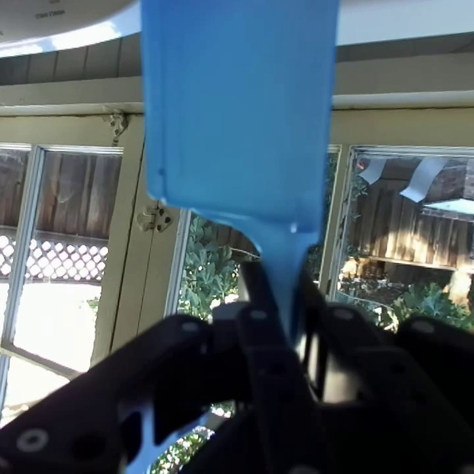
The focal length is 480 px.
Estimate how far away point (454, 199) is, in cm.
59.5
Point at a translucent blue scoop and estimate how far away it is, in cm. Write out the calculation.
Location: (236, 53)
Opposite edges: (147, 168), (325, 168)
Apparent span = 325 - 147 = 178 px
Real span ≈ 5.3 cm
Distance = focal length · real span / apparent span = 480 · 5.3 / 178 = 14.3 cm
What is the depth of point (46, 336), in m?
0.979
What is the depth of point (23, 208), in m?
1.028
